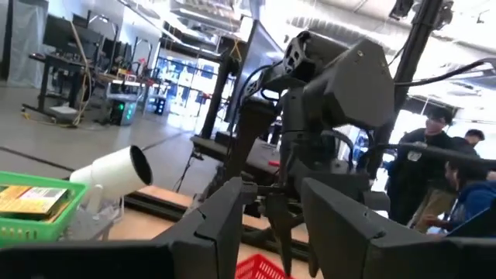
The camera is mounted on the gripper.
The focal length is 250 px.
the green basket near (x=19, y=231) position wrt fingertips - Left: 264mm, down: 130mm, forward: 126mm.
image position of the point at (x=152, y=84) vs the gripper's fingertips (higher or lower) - Higher.
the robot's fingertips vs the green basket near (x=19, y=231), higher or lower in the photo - Higher.
